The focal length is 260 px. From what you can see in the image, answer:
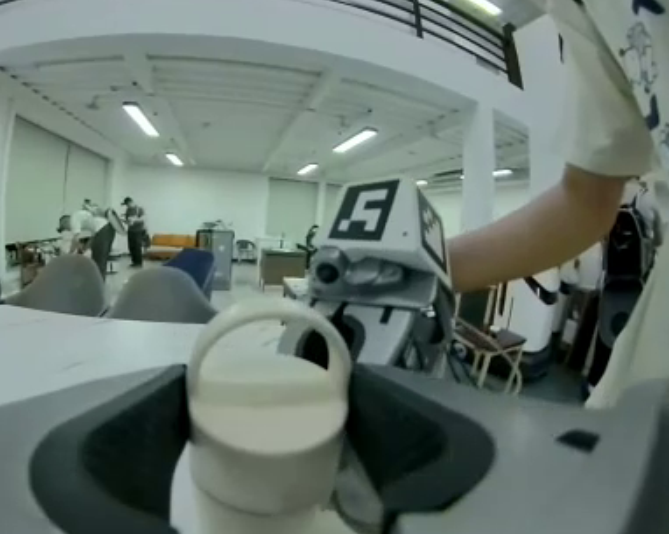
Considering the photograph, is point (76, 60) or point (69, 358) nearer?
point (69, 358)

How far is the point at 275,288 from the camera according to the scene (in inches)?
176.76

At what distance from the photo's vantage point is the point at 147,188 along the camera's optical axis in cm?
422.4

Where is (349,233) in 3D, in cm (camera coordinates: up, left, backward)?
(2.4, -1.1, -19.5)

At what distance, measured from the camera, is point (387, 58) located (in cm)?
185.6

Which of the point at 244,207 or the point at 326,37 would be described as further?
the point at 244,207

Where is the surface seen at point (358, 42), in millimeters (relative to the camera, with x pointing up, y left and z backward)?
(1779, -286, -1728)

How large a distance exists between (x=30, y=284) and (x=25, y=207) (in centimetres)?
321.6

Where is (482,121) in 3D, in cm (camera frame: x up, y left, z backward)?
(139.7, -155.9, -237.5)

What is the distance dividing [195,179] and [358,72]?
3993 mm

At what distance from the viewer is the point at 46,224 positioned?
7.946 ft

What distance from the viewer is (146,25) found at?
1.086 m

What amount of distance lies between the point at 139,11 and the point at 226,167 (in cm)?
380.4

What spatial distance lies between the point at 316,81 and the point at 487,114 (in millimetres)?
1840

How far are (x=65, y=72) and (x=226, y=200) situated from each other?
11.982 feet

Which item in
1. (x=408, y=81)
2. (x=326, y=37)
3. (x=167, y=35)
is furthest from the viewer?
(x=408, y=81)

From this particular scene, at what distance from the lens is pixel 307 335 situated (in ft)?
0.626

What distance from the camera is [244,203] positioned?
5052 millimetres

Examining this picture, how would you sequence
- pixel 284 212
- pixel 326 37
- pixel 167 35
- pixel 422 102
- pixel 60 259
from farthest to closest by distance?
1. pixel 284 212
2. pixel 422 102
3. pixel 326 37
4. pixel 167 35
5. pixel 60 259

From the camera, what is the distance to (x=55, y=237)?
2663 mm

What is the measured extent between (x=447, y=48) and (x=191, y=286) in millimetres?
3383

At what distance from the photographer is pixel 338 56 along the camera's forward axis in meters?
1.726

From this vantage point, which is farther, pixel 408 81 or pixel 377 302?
pixel 408 81
